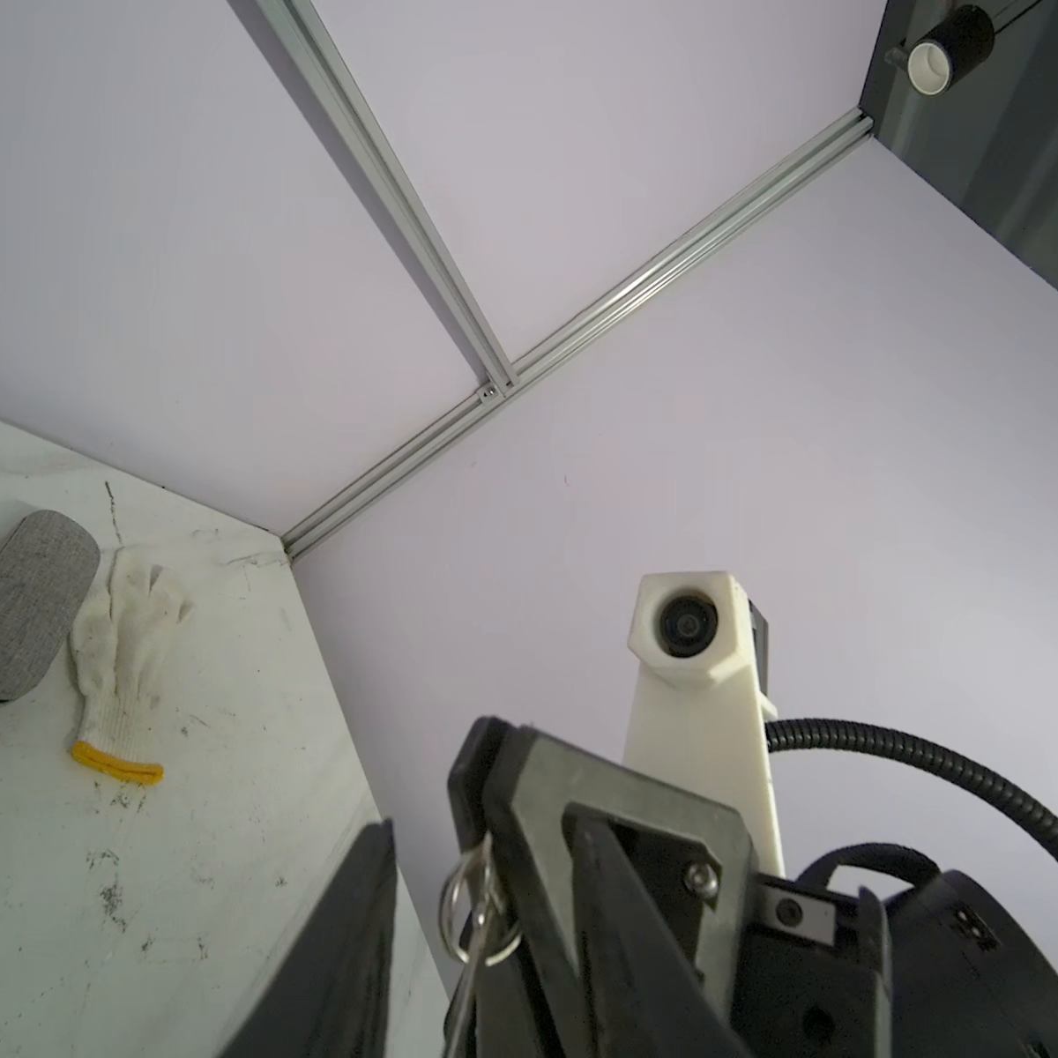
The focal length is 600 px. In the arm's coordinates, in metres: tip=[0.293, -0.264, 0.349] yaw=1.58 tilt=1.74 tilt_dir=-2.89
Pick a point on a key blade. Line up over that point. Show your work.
Key blade: pixel (466, 995)
Spot straight below the gripper: left of the image
Error right in the image: about 0.034 m
Error up in the image: about 0.022 m
Image right, in the arm's axes = (cos(yaw), sin(yaw)) = (cos(1.58), sin(1.58)) = (-0.009, 1.000)
Image up, in the arm's axes = (-sin(yaw), cos(yaw)) = (-1.000, -0.009)
Move = error right * image right + error up * image up = 0.034 * (-0.009, 1.000) + 0.022 * (-1.000, -0.009) = (-0.022, 0.034) m
New position = tip + move = (0.293, -0.264) + (-0.022, 0.034) = (0.271, -0.230) m
Distance to move = sqrt((-0.022)^2 + 0.034^2) = 0.040 m
Already lined up (within 0.02 m)? 0.040 >= 0.02, so no
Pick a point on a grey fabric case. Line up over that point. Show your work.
Grey fabric case: pixel (13, 603)
Spot straight below the gripper: left of the image
Error right in the image: about -0.133 m, ignoring height (the point only appears right of the landing spot because of the viewpoint)
Error up in the image: about 0.294 m
Image right, in the arm's axes = (cos(yaw), sin(yaw)) = (cos(1.58), sin(1.58)) = (-0.009, 1.000)
Image up, in the arm's axes = (-sin(yaw), cos(yaw)) = (-1.000, -0.009)
Move = error right * image right + error up * image up = -0.133 * (-0.009, 1.000) + 0.294 * (-1.000, -0.009) = (-0.293, -0.136) m
New position = tip + move = (0.293, -0.264) + (-0.293, -0.136) = (0.000, -0.400) m
Distance to move = sqrt((-0.293)^2 + (-0.136)^2) = 0.323 m
Already lined up (within 0.02 m)? 0.323 >= 0.02, so no
